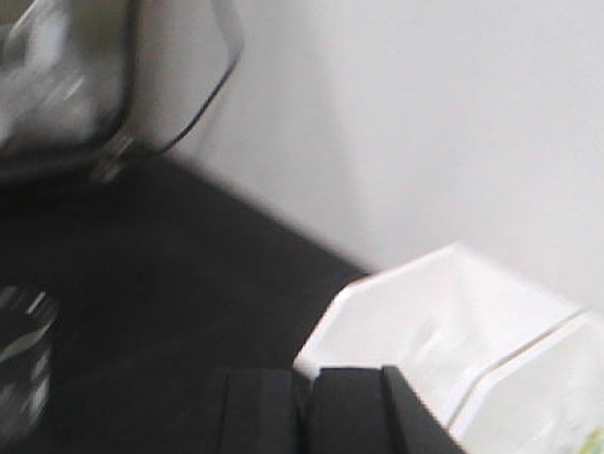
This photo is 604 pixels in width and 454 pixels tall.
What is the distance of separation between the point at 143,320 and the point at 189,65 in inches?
20.55

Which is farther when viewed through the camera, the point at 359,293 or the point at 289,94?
the point at 289,94

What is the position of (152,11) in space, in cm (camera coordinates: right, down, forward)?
(-24.5, -35.5, 121.8)

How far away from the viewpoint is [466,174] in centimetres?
86.1

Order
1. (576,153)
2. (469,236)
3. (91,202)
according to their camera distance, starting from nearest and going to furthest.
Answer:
(576,153), (469,236), (91,202)

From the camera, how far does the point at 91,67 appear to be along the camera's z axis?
1039mm

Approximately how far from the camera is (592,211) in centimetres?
76.5

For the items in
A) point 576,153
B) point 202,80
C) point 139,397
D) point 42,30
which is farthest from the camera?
point 202,80

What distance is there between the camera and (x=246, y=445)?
9.4cm

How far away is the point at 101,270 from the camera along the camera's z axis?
89.1 centimetres

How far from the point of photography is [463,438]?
1.907 ft

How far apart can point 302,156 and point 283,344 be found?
330mm

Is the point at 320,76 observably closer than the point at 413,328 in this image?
No

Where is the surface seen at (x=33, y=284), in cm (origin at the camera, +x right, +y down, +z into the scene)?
(-30.4, 6.5, 84.3)

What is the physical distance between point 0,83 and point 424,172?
0.558 m

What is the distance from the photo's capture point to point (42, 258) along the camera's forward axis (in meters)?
0.896

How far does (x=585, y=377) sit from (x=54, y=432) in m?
0.494

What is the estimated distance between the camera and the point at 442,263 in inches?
31.32

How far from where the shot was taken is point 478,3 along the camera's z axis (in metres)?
0.815

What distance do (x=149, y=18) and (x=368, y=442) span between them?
1219mm

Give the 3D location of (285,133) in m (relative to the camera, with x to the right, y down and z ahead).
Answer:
(-0.023, -0.134, 1.059)

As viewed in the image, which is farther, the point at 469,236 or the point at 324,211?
the point at 324,211

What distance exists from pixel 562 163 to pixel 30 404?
1.859 ft
